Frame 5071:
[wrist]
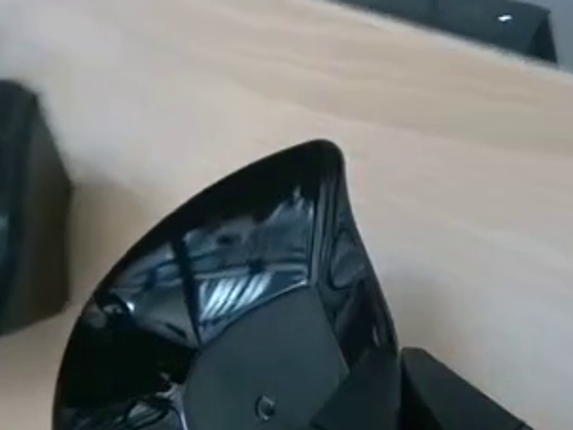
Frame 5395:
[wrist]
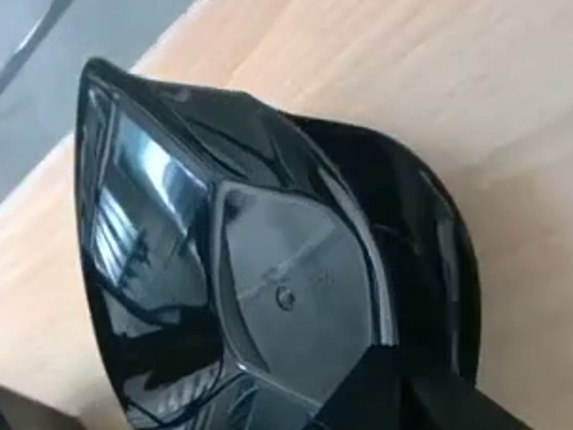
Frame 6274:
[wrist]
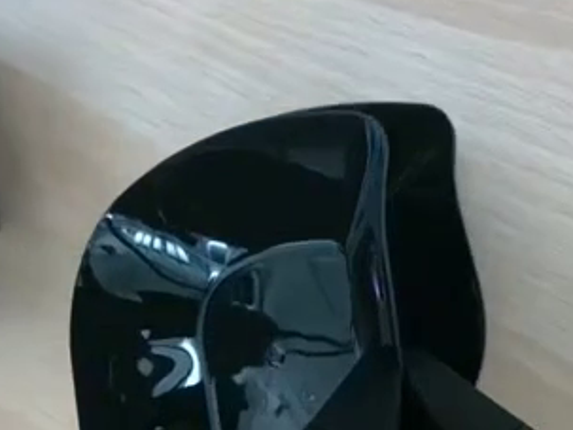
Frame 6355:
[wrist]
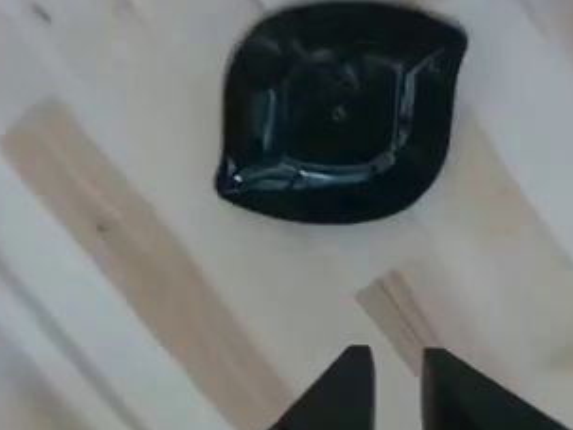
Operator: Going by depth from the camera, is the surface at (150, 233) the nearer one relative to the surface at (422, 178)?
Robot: no
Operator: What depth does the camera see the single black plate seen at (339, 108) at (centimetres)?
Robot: 25.1cm
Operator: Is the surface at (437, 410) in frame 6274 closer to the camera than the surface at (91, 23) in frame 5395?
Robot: yes
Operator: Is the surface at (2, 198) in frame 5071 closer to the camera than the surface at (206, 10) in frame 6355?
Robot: yes
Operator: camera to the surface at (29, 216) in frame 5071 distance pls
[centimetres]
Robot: 19.1cm
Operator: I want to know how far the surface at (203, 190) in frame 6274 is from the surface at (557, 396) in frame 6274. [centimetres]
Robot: 9.7cm
